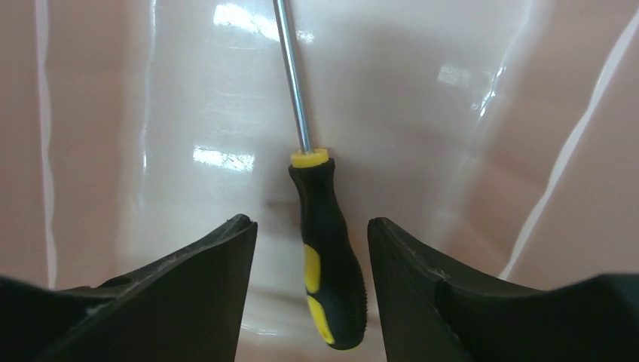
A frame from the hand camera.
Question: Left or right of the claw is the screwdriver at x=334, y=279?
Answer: Right.

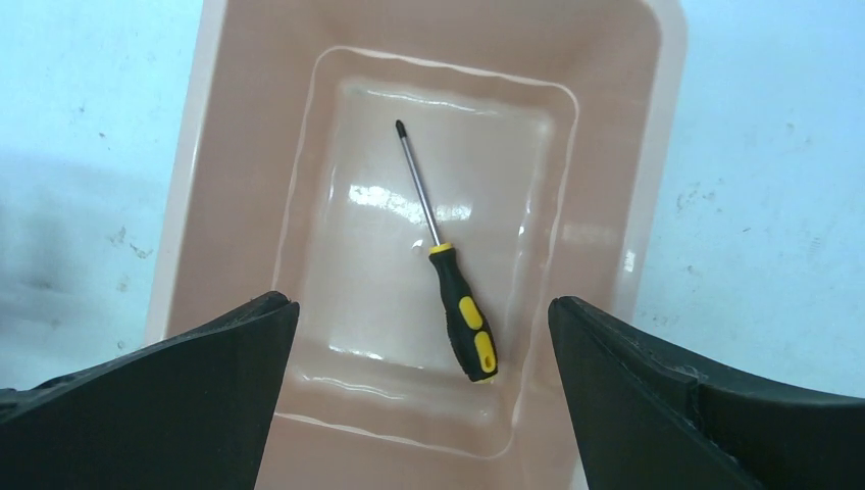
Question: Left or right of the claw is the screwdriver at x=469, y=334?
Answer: Right.

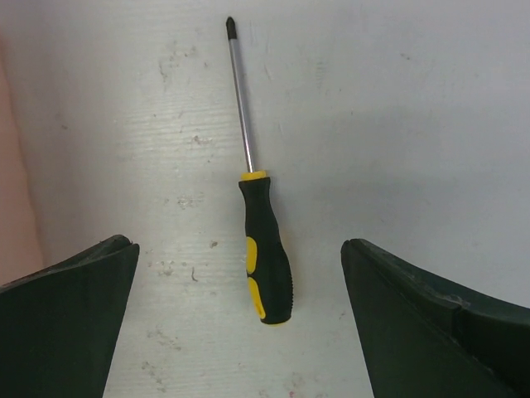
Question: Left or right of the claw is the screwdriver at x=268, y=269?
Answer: Right.

